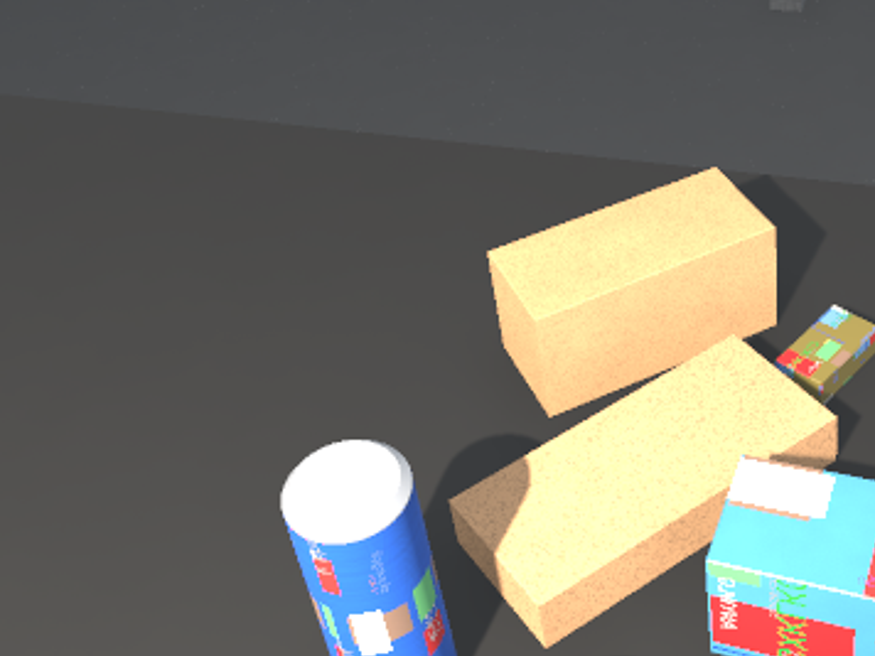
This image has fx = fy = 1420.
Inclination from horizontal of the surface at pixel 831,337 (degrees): 0 deg
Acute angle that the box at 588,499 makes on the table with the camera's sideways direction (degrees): 31 deg
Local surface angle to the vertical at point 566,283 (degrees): 90 deg
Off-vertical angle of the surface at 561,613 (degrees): 0 deg
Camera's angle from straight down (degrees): 48 deg
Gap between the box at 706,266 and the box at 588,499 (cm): 2.3 cm
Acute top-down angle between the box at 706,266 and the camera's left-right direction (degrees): 21 deg
